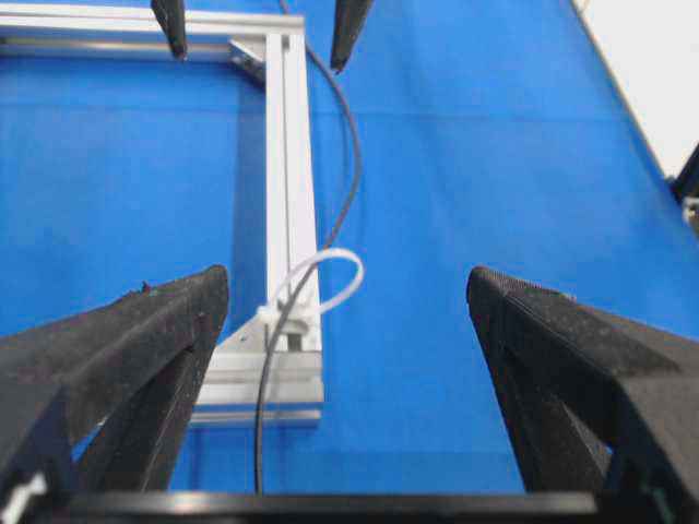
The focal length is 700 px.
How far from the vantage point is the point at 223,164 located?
0.48 m

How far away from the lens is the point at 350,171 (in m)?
0.50

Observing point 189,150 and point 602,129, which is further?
point 602,129

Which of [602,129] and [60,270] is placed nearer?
[60,270]

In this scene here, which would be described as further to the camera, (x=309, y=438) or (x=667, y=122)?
(x=667, y=122)

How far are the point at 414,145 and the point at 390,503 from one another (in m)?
0.48

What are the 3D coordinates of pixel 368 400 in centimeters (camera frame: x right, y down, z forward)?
(1.7, 7.9, 38.3)

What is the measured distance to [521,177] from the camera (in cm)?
51.9

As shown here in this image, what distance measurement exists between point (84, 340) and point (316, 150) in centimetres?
42.5

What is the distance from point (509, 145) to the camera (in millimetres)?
542

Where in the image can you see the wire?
(357, 155)

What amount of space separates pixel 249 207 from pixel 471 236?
15.2cm

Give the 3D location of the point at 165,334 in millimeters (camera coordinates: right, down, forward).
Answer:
(-28, 13, 113)

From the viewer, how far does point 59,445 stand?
0.08 m

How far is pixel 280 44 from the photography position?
21.15 inches

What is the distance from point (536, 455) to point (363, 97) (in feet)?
1.54

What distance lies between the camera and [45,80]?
0.52 m

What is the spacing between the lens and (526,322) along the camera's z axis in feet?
0.38
